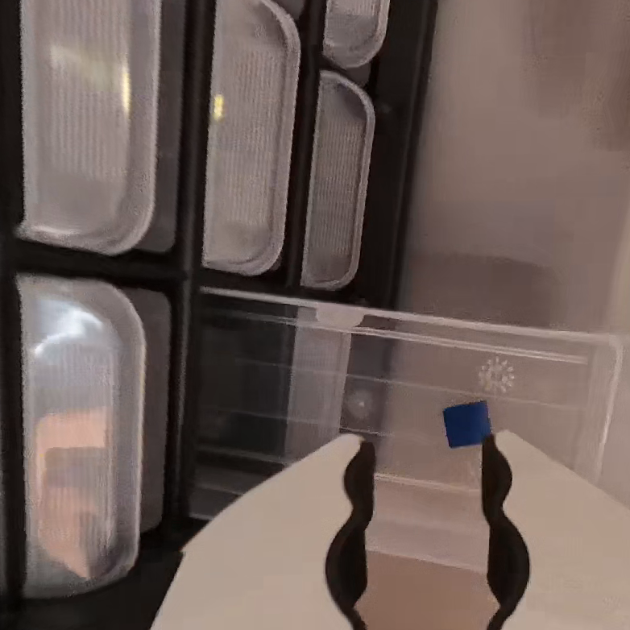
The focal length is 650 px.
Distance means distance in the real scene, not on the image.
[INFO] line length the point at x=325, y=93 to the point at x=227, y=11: 0.046 metres.
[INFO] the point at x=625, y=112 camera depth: 0.218 metres.
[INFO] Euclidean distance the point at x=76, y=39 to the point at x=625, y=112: 0.169 metres.
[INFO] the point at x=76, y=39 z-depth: 0.117 metres.
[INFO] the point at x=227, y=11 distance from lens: 0.157 metres.
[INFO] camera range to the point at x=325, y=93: 0.199 metres.
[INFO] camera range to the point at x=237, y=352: 0.178 metres.
